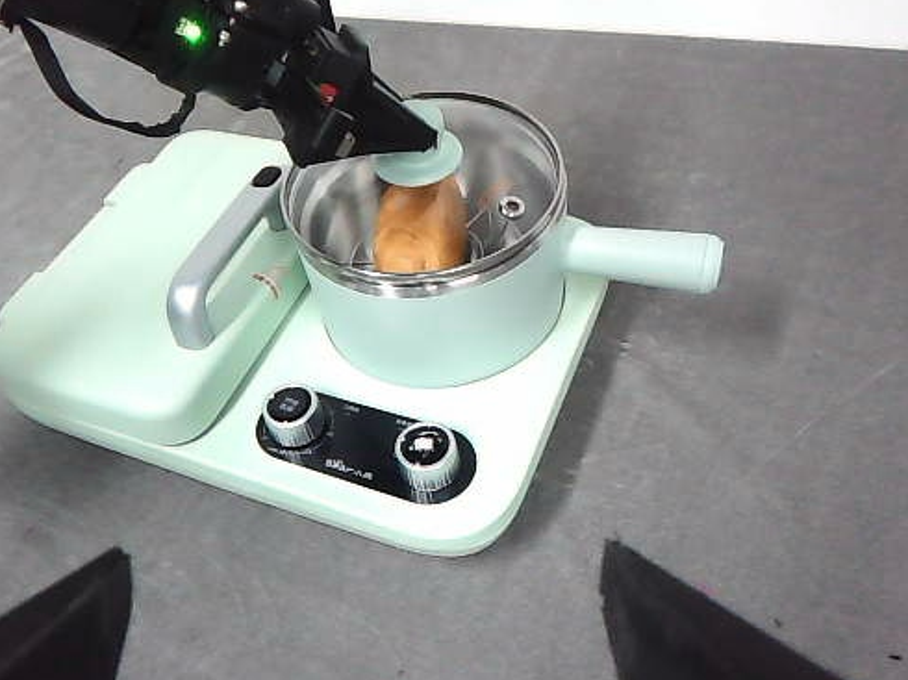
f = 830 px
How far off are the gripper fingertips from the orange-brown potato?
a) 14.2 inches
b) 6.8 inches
a
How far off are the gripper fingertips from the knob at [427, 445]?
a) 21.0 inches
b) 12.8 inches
b
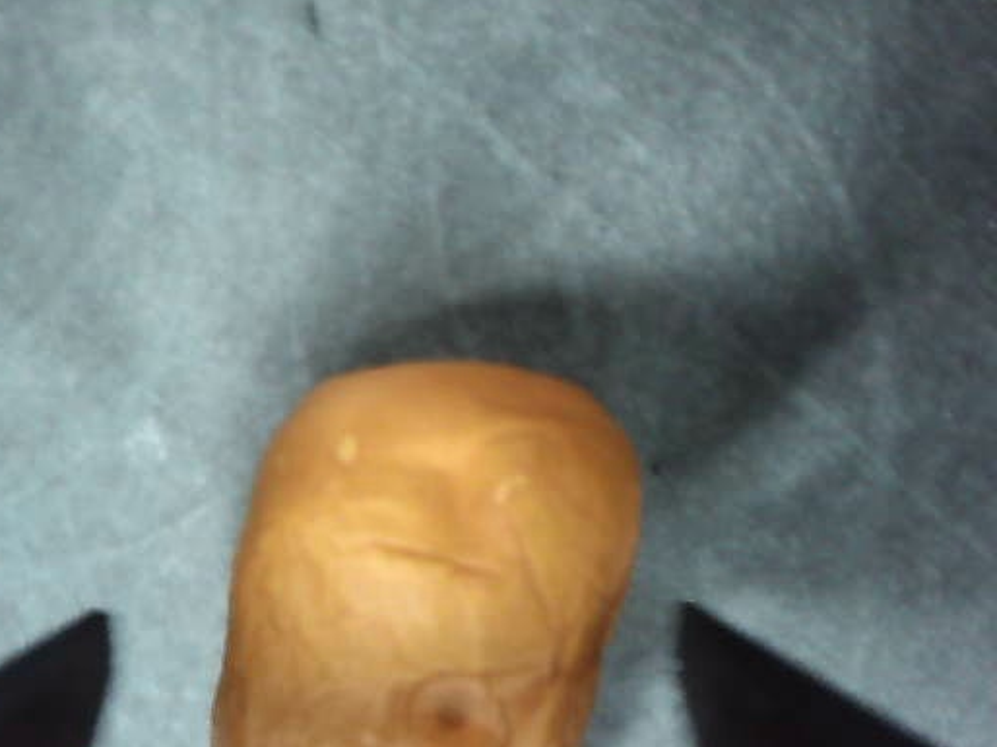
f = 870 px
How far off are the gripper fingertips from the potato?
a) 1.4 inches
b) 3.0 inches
a
